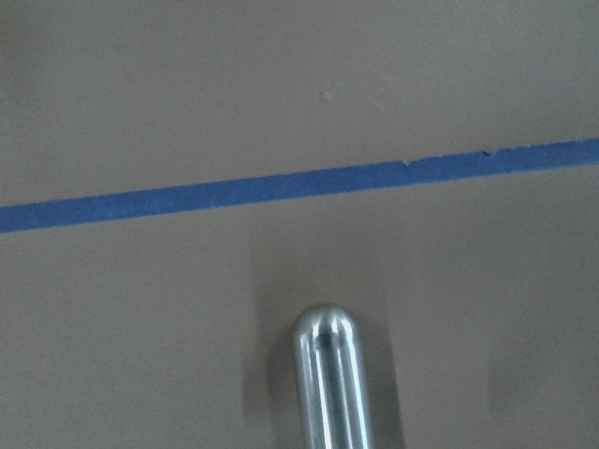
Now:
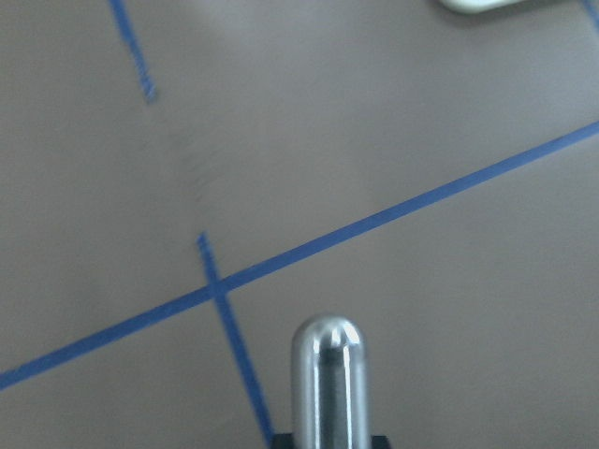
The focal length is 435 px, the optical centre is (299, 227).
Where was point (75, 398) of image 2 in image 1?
[550, 234]
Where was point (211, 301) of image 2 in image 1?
out of view
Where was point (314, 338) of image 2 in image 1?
moved
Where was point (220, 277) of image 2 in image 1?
out of view
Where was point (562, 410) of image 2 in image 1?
out of view
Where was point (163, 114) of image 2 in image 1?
out of view
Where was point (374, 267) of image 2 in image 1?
out of view
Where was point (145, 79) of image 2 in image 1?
out of view
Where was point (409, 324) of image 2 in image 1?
out of view
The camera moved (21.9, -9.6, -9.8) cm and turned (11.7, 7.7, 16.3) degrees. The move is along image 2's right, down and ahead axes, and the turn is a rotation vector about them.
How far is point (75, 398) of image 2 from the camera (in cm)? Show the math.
Match in image 1: (550, 234)
Lens distortion: small
Without the rotation = (550, 234) rotated by (-11.7, -7.7, -16.3) degrees = (484, 260)
Parallax in x = 484 − 75 = 409 px
Pixels from centre = 484 − 299 = 185 px
Depth = (focal length × move right − pixels from centre × move ahead) / parallax = (435 × 21.9 − 185 × (-9.8)) / 409 = (9526.5 − (-1813)) / 409 = 11339.5 / 409 = 27.7 cm
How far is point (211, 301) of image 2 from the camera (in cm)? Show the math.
Match in image 1: out of view, so can't triangulate
Depth by eye ≈ 30.0 cm
